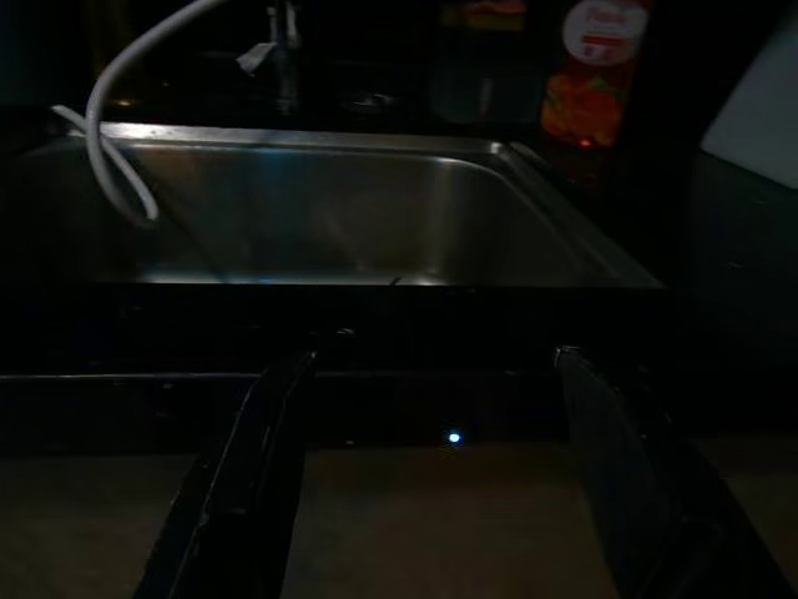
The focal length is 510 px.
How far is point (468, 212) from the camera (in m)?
0.628
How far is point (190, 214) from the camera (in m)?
0.638
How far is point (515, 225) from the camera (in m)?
0.528
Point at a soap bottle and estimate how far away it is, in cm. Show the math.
Position in the image: (602, 30)
Edge pixels: (563, 60), (631, 78)
Apparent span = √((631 - 563)² + (78 - 60)²) = 70 px
Physical span ≈ 7.5 cm
Depth = focal length · physical span / apparent span = 510 · 7.5 / 70 = 54.6 cm
